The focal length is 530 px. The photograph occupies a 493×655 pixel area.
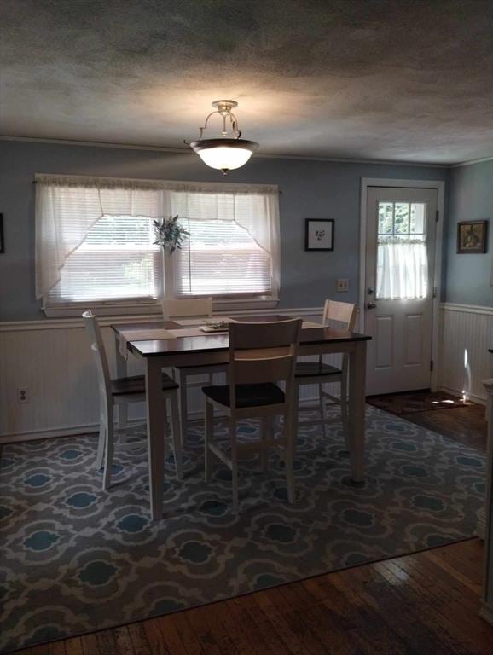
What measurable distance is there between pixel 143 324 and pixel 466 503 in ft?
7.76

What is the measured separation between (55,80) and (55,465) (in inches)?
91.7

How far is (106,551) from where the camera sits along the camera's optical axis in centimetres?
244

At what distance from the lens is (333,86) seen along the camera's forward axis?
2.65 metres

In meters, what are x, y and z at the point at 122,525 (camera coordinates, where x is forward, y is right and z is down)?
(2.67, -0.63, 1.01)

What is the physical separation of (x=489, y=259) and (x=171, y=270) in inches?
111

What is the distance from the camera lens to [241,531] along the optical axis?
261 cm

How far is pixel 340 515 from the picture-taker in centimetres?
277

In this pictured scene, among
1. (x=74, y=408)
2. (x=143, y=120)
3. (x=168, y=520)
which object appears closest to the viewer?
(x=168, y=520)

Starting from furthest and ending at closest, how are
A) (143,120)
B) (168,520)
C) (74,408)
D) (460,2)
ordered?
(74,408), (143,120), (168,520), (460,2)

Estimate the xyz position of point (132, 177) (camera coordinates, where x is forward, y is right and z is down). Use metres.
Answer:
(4.07, -0.88, -1.16)

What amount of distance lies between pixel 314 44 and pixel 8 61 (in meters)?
1.33

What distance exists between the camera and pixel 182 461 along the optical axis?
333cm

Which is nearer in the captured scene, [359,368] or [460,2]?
[460,2]

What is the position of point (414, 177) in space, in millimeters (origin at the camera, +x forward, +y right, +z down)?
(5008, 1598, -1427)

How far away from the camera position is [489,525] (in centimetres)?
195

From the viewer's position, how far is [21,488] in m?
3.12

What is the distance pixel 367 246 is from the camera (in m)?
4.92

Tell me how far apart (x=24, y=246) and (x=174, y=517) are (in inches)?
90.4

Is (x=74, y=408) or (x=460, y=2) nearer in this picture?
(x=460, y=2)

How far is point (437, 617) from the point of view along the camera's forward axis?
1977 millimetres

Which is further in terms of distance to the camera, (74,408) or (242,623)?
(74,408)

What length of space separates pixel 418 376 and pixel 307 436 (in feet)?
5.99
